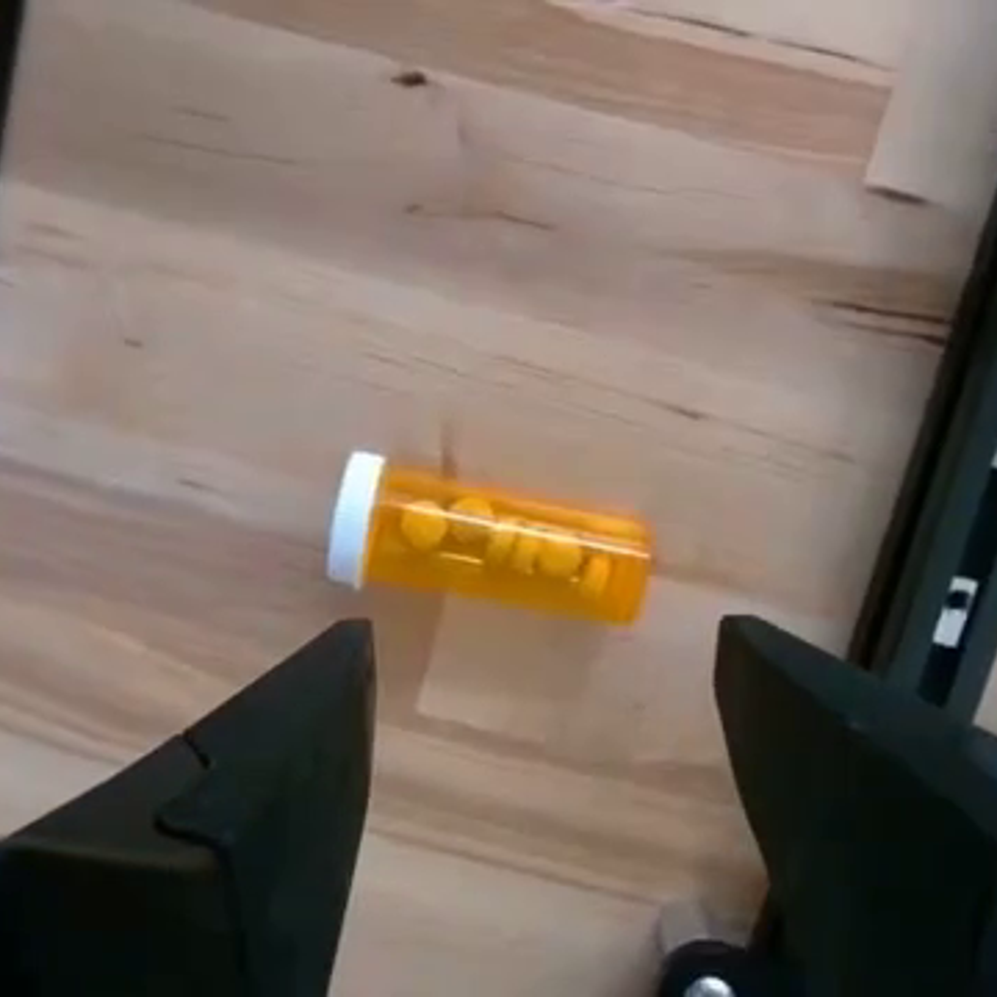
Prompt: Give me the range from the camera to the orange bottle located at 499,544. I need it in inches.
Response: 7.3 in

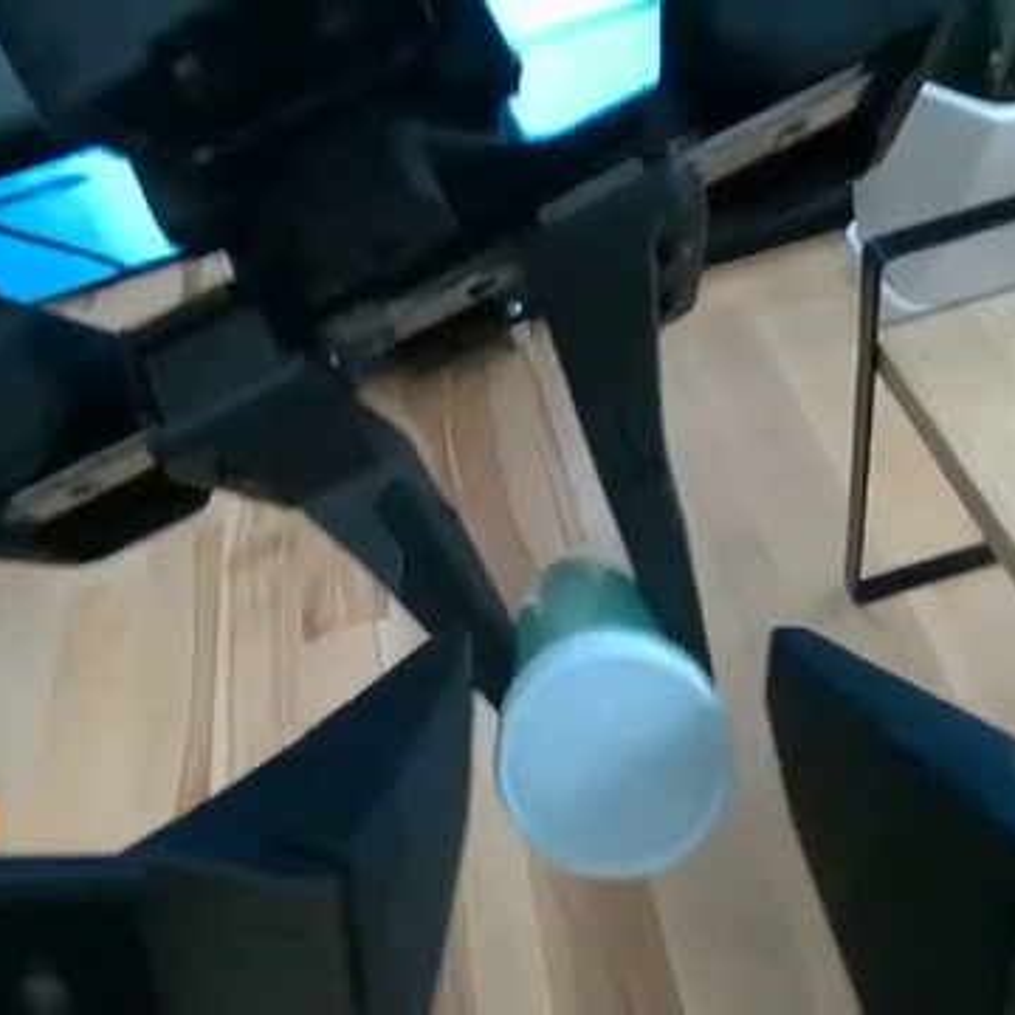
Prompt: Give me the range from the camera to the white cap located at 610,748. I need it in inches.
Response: 4.1 in

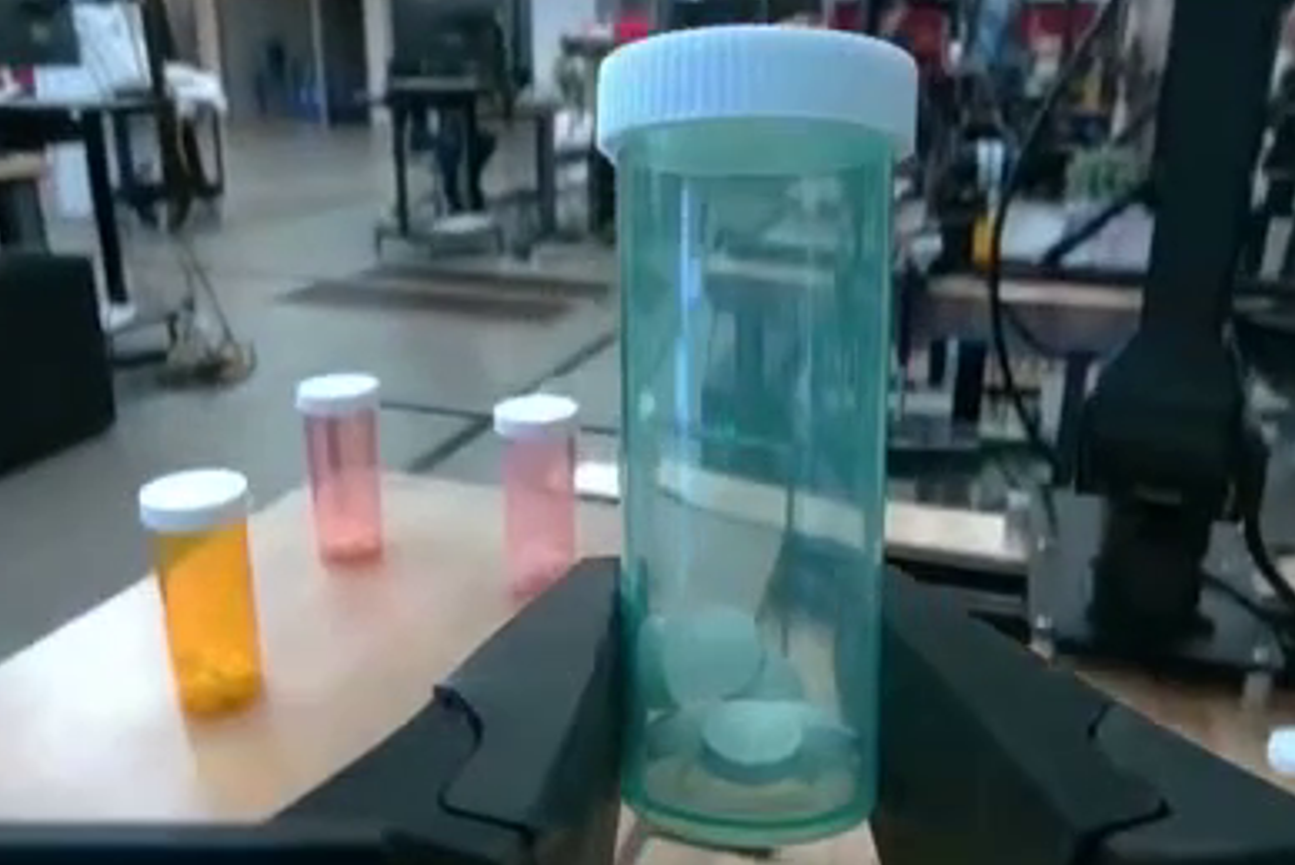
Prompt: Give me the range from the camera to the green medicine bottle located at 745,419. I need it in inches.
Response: 3.5 in

